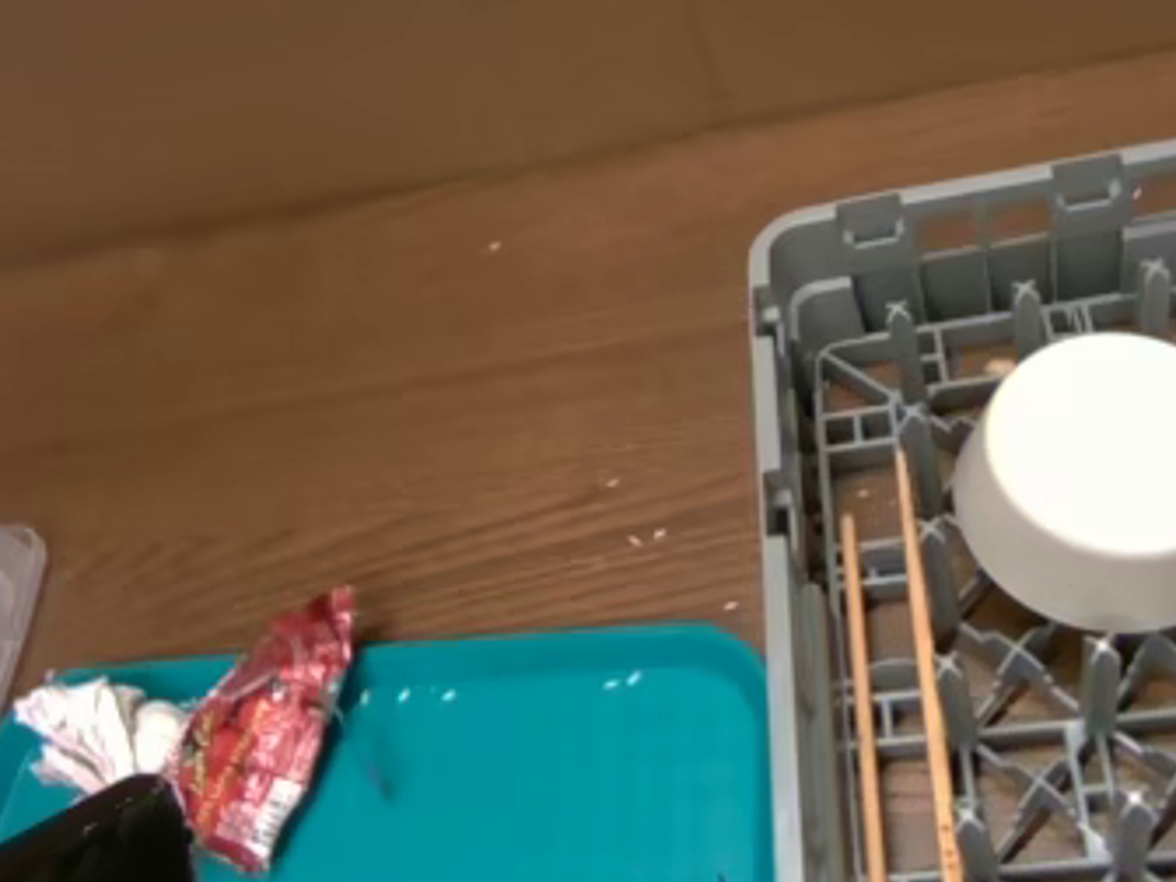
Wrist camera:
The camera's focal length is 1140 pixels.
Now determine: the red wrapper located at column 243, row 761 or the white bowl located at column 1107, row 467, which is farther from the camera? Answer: the red wrapper
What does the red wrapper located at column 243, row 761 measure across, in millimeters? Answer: 57 millimeters
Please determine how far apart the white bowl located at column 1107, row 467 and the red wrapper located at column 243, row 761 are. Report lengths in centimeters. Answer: 39.9 centimeters
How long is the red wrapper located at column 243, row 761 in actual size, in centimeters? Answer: 12.2 centimeters
